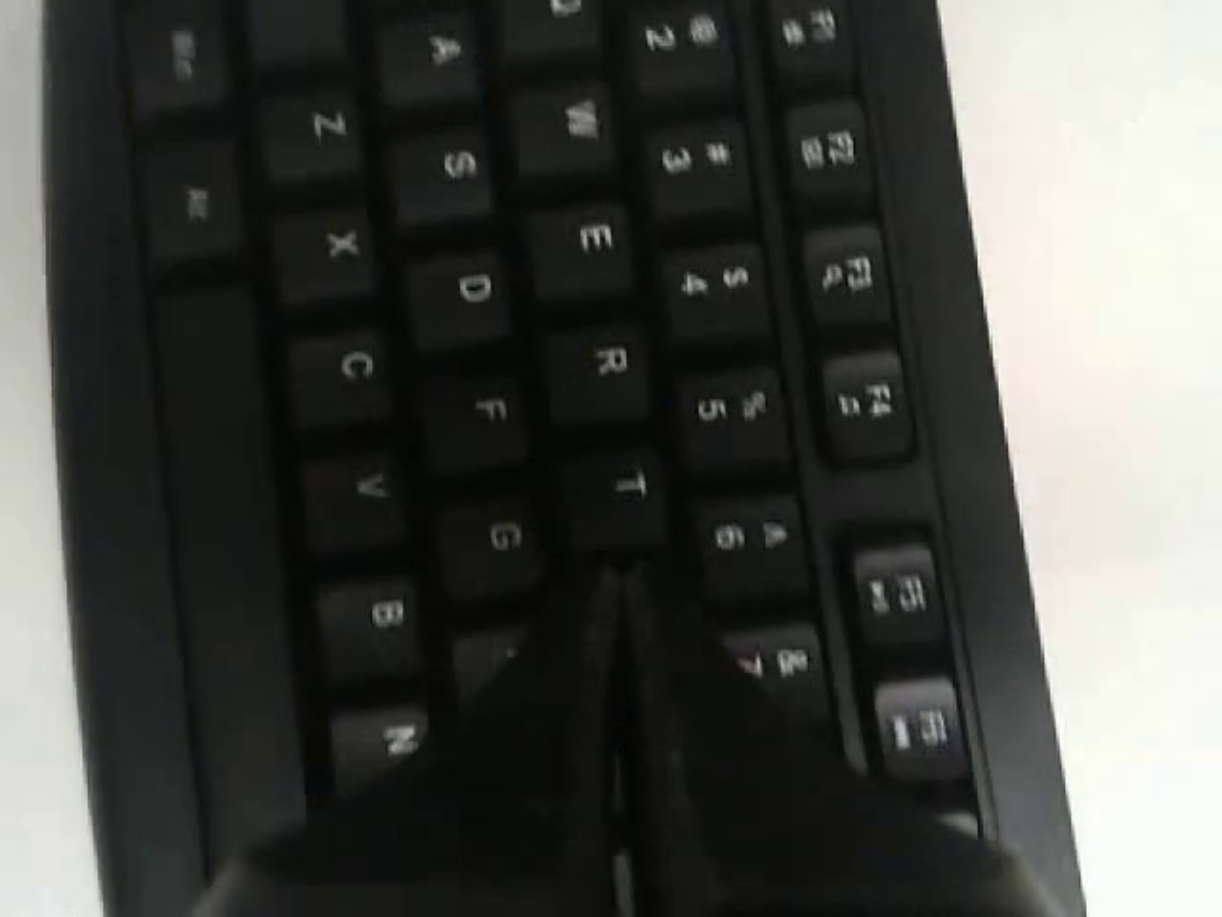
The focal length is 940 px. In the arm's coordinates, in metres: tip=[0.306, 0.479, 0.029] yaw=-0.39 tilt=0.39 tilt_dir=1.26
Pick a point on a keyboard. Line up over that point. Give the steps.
Keyboard: pixel (455, 304)
Where the gripper would land: (622, 659)
Offset right in the image ≈ -0.025 m
Offset up in the image ≈ 0.050 m
Image right, in the arm's axes = (cos(yaw), sin(yaw)) = (cos(-0.39), sin(-0.39)) = (0.925, -0.380)
Image up, in the arm's axes = (-sin(yaw), cos(yaw)) = (0.380, 0.925)
Move = offset right × image right + offset up × image up = -0.025 × (0.925, -0.380) + 0.050 × (0.380, 0.925) = (-0.004, 0.056) m
Goal = tip + move = (0.306, 0.479) + (-0.004, 0.056) = (0.302, 0.535) m
Distance to move = √((-0.004)² + 0.056²) = 0.056 m
Lined up before the move (within 0.02 m)? 0.056 ≥ 0.02, so no
